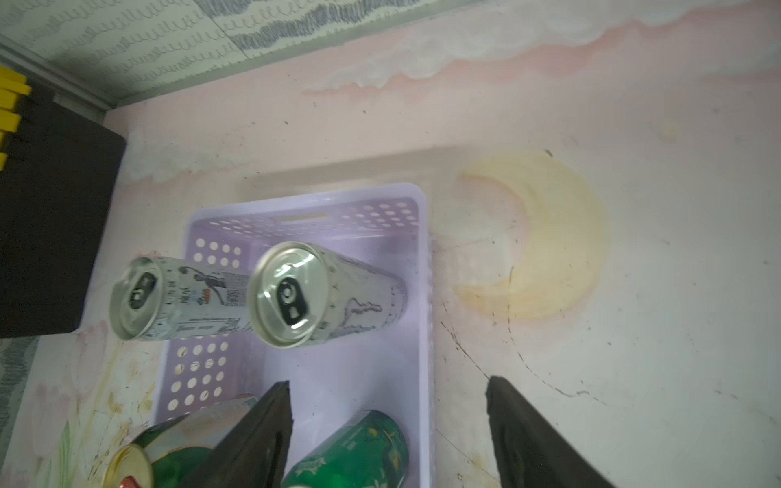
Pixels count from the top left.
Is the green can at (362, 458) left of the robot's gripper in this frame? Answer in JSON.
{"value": true}
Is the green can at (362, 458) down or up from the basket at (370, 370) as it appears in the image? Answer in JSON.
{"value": "down"}
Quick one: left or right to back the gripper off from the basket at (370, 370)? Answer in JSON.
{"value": "right"}
